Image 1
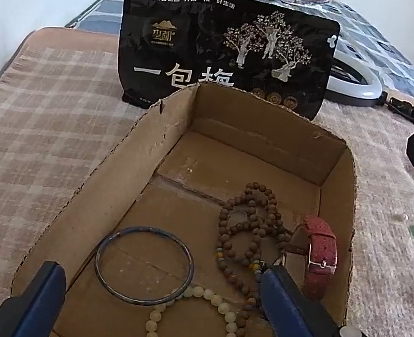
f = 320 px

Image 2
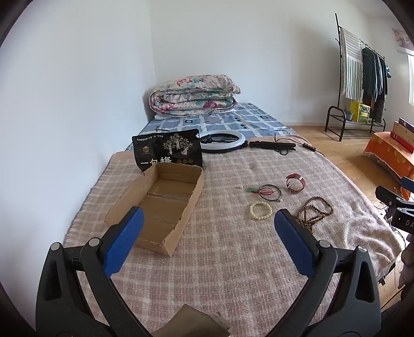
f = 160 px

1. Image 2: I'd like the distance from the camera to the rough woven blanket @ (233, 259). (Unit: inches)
10.9
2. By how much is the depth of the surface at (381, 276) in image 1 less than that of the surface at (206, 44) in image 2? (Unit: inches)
42.9
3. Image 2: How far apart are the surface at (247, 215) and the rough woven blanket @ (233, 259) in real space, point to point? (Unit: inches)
4.9
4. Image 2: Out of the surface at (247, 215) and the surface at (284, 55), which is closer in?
surface at (247, 215)
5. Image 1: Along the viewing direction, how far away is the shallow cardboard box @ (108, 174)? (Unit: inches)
8.3
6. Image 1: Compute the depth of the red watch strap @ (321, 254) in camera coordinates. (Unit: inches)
7.3
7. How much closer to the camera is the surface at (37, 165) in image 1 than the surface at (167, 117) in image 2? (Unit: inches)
38.4
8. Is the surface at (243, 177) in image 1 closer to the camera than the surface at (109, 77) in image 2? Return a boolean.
True
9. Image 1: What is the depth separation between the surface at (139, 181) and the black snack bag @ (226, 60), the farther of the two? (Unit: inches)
3.0
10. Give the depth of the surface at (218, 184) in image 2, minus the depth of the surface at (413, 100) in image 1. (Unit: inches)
-3.8
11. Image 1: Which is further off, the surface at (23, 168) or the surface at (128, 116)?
surface at (128, 116)
